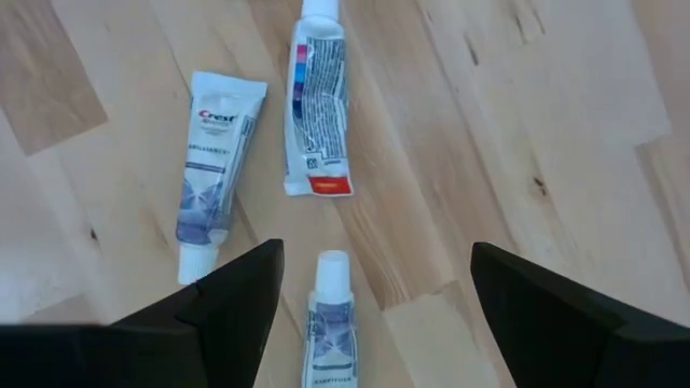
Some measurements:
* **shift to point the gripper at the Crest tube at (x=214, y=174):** 0.071 metres to the left, 0.009 metres up
